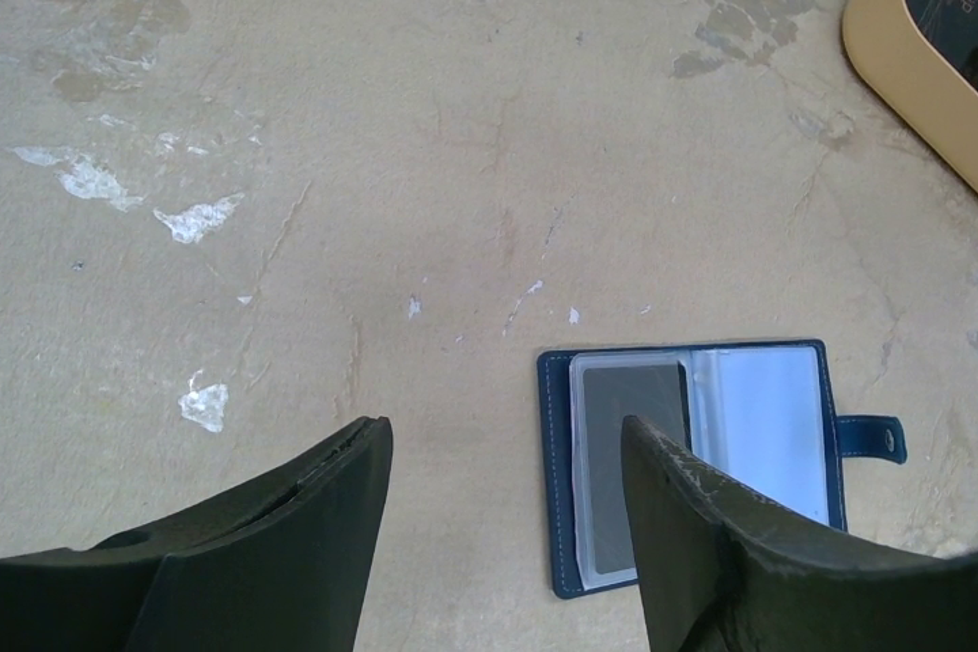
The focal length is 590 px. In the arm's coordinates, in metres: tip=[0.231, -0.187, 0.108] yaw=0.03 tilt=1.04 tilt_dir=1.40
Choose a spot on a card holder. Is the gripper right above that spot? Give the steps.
Card holder: pixel (759, 424)
Spot straight below the gripper: (436, 431)
Gap right in the image ≈ 0.150 m
Gap up in the image ≈ 0.003 m
Image right, in the arm's axes = (cos(yaw), sin(yaw)) = (cos(0.03), sin(0.03)) = (1.000, 0.030)
Image up, in the arm's axes = (-sin(yaw), cos(yaw)) = (-0.030, 1.000)
Move = gap right * image right + gap up * image up = 0.150 * (1.000, 0.030) + 0.003 * (-0.030, 1.000) = (0.150, 0.007) m
Target = tip + move = (0.231, -0.187) + (0.150, 0.007) = (0.381, -0.180) m
Length of the move = sqrt(0.150^2 + 0.007^2) = 0.150 m
Lined up (within 0.02 m)? 0.150 >= 0.02, so no
